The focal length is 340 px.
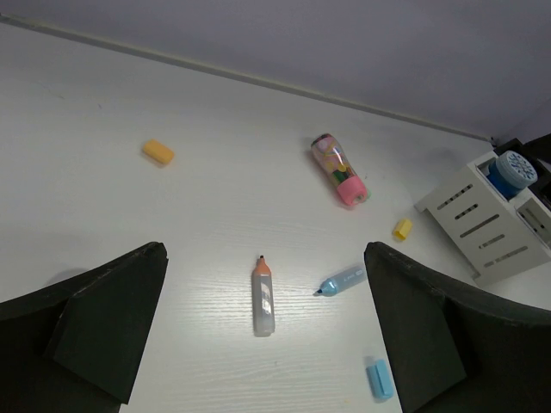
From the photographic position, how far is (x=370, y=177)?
635 mm

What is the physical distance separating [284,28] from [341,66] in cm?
14.8

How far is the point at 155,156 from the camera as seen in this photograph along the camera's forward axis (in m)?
0.473

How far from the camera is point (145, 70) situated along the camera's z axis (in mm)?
566

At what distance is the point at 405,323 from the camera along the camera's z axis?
0.348 feet

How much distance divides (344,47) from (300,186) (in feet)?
1.015

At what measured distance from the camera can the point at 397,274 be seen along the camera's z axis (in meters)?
0.112

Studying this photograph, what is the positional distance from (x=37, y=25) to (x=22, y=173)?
0.308 metres

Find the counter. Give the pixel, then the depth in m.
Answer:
(199, 95), 0.582 m

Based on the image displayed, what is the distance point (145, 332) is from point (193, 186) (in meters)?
0.369

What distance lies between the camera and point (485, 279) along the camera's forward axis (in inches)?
22.73

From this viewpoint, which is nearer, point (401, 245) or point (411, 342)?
point (411, 342)

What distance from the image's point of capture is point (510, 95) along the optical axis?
31.75 inches

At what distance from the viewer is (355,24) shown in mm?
616

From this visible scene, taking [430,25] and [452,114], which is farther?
[452,114]

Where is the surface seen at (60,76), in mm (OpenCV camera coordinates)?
(-323, -202, 496)

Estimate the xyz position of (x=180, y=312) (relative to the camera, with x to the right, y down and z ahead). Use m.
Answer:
(-0.113, 0.117, 0.388)
